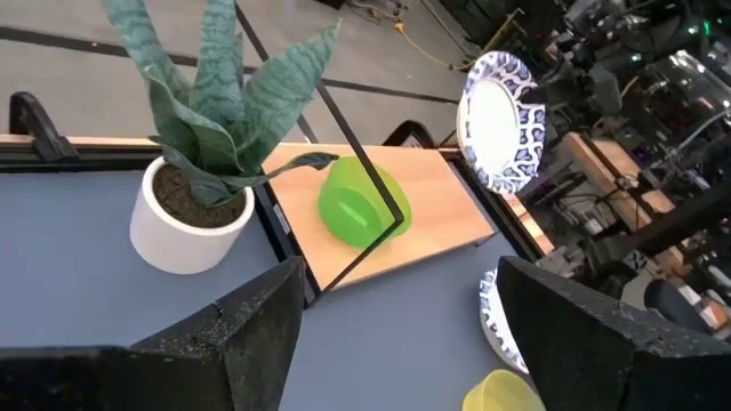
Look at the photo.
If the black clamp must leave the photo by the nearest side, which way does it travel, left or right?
left
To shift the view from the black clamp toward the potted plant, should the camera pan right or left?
right
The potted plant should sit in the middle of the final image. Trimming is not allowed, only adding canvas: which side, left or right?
left
